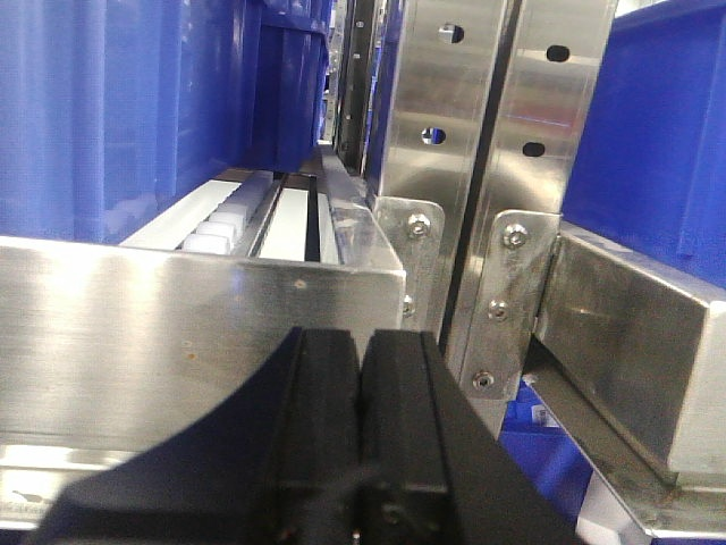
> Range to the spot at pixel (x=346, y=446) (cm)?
8.3 cm
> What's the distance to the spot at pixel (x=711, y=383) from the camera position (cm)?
21.0 cm
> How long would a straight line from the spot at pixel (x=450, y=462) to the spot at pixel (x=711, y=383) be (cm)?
18.1 cm
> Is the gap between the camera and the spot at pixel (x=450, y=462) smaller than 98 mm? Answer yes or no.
yes
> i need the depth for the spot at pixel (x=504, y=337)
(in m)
0.343 m
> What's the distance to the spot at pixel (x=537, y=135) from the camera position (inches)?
11.7 in
